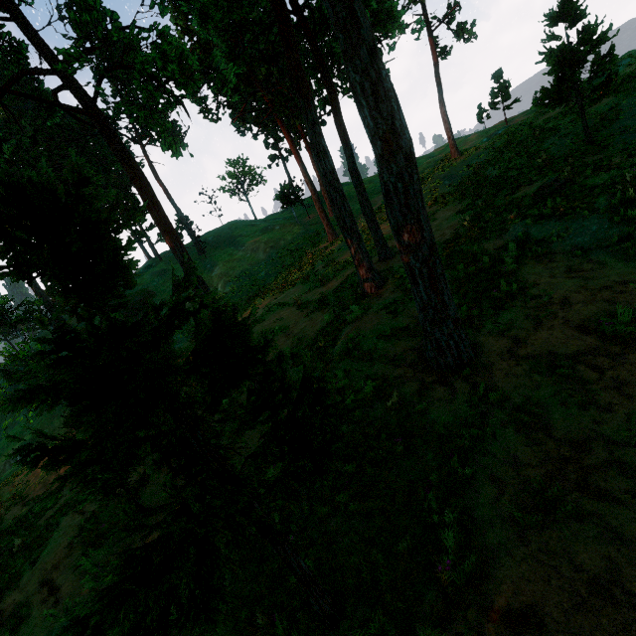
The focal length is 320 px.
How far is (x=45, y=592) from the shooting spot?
323 inches

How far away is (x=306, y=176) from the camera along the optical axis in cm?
3036

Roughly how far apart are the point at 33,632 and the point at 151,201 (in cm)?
1138

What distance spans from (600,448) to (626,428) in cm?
50

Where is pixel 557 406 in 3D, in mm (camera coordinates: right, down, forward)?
(4195, 1555, 5559)

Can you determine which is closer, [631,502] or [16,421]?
[631,502]

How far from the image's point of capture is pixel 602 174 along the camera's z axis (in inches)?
431

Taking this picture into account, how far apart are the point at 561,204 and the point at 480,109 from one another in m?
45.9

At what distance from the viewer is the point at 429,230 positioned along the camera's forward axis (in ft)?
21.3

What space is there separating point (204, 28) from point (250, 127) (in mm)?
52504

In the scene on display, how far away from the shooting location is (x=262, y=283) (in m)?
35.8

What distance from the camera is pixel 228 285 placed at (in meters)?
37.6

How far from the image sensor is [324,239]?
34969 mm

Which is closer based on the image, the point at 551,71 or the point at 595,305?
the point at 595,305

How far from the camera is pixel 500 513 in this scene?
4.57 metres

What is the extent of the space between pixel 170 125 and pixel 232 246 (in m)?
41.0

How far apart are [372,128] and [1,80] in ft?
252

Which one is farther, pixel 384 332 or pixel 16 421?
pixel 16 421

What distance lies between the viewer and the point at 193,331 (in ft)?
111

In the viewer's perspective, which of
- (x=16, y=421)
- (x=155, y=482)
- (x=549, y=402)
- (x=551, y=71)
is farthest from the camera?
(x=16, y=421)

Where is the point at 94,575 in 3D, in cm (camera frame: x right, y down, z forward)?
(-546, 631, 778)

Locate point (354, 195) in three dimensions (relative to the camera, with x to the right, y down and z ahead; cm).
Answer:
(563, -1906, 4938)

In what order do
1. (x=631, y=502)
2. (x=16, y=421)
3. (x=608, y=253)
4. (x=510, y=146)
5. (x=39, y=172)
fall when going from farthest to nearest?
(x=16, y=421) → (x=510, y=146) → (x=608, y=253) → (x=631, y=502) → (x=39, y=172)
